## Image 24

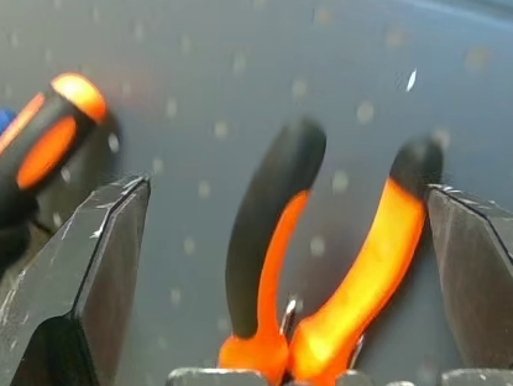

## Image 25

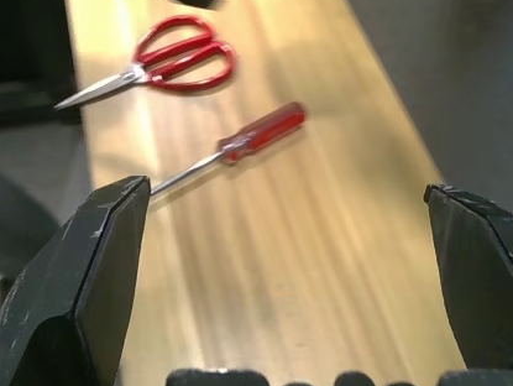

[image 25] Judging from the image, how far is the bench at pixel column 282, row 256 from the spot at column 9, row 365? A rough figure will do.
About 31 centimetres

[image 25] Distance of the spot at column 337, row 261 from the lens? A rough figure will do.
About 38 centimetres

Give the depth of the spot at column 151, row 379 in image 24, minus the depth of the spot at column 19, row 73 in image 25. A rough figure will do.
-88 centimetres

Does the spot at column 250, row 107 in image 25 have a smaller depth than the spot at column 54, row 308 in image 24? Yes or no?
No

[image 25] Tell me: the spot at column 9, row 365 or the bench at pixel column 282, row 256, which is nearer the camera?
The spot at column 9, row 365

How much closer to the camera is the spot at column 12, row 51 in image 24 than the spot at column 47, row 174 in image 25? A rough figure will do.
81 centimetres

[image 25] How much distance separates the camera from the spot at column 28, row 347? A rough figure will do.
About 8 centimetres

